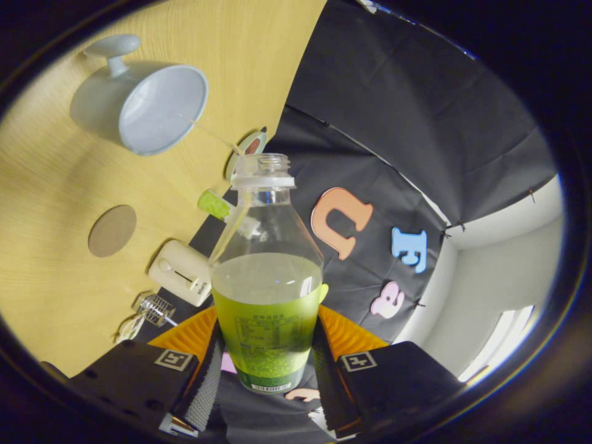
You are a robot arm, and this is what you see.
**Question:** between the surface at (393, 322) and the bottle at (267, 271) which is further from camera
**Answer:** The surface at (393, 322) is the farther one.

**Question:** Order the surface at (292, 293) and the surface at (407, 159) by distance to the camera: which is closest?
**Answer:** That would be the surface at (292, 293).

**Question:** Length of the straight line joining the surface at (340, 256) and the bottle at (267, 271)? I need it in cm. A rough figure will do.
**Answer:** My estimate is 86 cm.

**Question:** Checking: how far is the surface at (367, 143) from my camera right now? I need it in cm. A rough figure will do.
**Answer:** It's 92 cm away.

**Question:** How far does the surface at (393, 322) sit from the surface at (292, 293)? I need it in cm. A rough figure will do.
**Answer:** Estimated: 136 cm.

**Question:** Is the surface at (340, 256) less than 50 cm from the camera? Answer yes or no.
**Answer:** no

**Question:** Checking: how far is the surface at (346, 272) from my camera right now? I need it in cm. A rough figure will do.
**Answer:** I'd estimate 92 cm.

